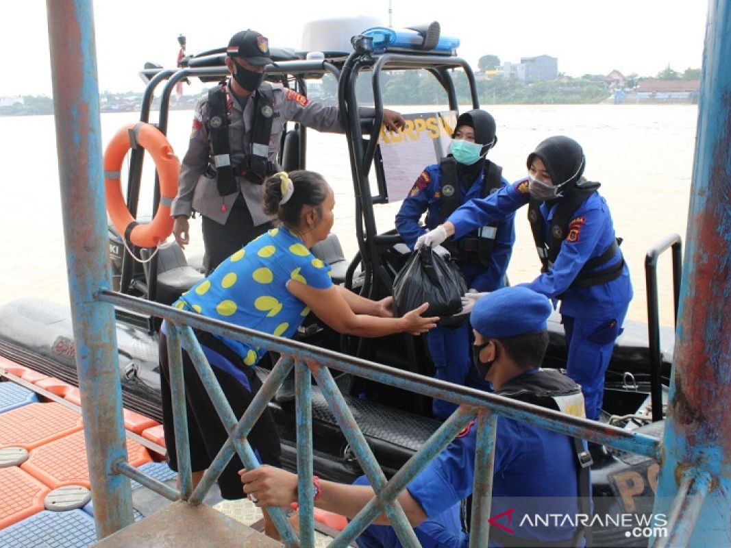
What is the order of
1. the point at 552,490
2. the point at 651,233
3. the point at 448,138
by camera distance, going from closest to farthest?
the point at 552,490 → the point at 448,138 → the point at 651,233

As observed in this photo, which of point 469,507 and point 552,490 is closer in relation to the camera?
point 552,490

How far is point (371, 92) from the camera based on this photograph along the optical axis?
2987 millimetres

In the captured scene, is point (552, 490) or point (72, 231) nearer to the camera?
point (552, 490)

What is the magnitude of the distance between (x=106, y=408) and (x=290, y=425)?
41.3 inches

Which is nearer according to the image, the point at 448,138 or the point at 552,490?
the point at 552,490

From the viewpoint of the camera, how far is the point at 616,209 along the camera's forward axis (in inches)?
497

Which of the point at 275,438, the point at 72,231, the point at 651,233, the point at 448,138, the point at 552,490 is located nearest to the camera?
the point at 552,490

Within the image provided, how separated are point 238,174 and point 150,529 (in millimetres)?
1960

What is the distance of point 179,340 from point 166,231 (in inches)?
75.6

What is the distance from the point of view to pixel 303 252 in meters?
2.27

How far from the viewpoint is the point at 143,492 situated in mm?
3047

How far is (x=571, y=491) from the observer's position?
161cm

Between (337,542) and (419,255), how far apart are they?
1303mm

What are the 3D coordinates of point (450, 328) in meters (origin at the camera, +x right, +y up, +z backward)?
(0.34, -0.22, -2.86)

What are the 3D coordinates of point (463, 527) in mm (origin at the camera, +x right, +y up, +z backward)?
(303, -785, -2240)

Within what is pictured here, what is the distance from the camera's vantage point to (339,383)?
3.22 meters

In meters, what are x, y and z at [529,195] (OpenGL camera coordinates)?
(0.65, 0.31, -2.85)

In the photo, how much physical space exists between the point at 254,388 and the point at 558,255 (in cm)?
124

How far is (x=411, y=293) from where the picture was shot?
8.46ft

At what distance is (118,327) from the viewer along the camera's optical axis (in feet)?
13.6

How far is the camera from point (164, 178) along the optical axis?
3.59 m

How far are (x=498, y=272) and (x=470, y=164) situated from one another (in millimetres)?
484
